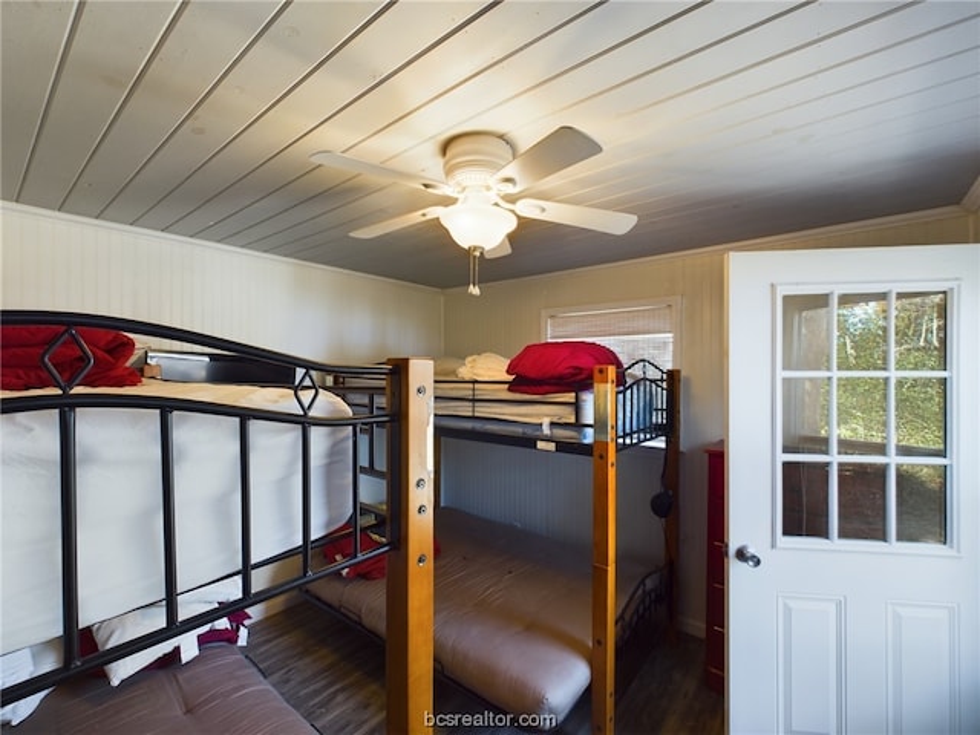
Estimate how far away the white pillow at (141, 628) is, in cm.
123.7
